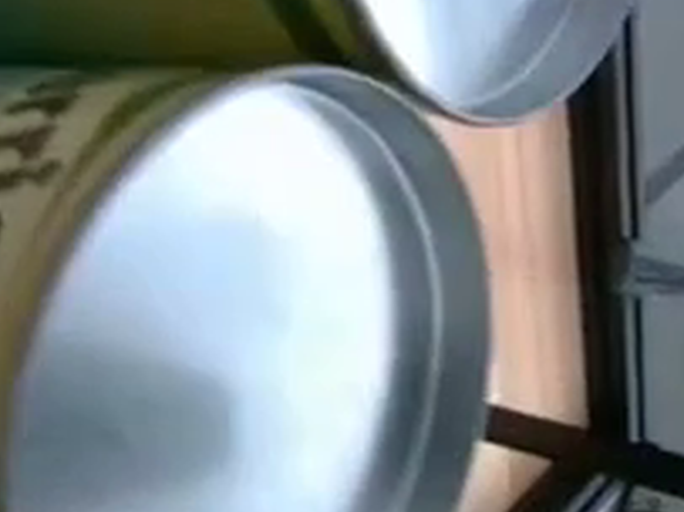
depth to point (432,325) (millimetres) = 129
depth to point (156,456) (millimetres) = 103
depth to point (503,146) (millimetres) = 413
